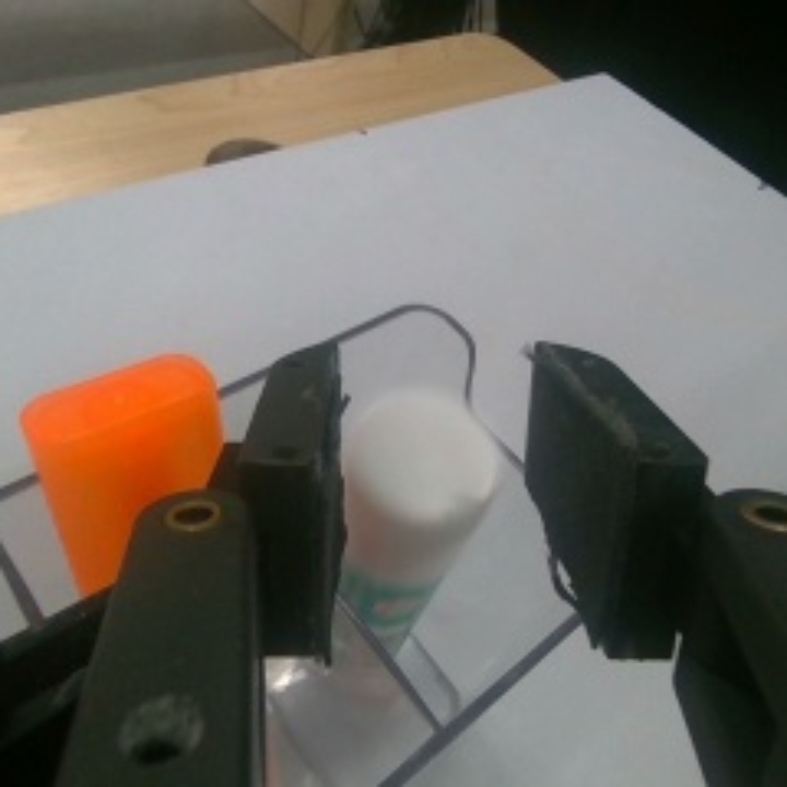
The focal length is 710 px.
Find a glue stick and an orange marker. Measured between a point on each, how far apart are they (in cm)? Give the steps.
Glue stick: pixel (418, 457), depth: about 9.7 cm
Orange marker: pixel (126, 431), depth: about 9.2 cm
Offset in the image plane: about 3.8 cm
Depth offset = 9.7 - 9.2 = 0.5 cm
Distance = sqrt(offset in the image plane^2 + depth offset^2) = sqrt(3.8^2 + 0.5^2) = 3.8 cm
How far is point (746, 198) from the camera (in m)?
0.391
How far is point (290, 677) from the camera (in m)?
0.185
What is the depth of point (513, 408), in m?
0.263
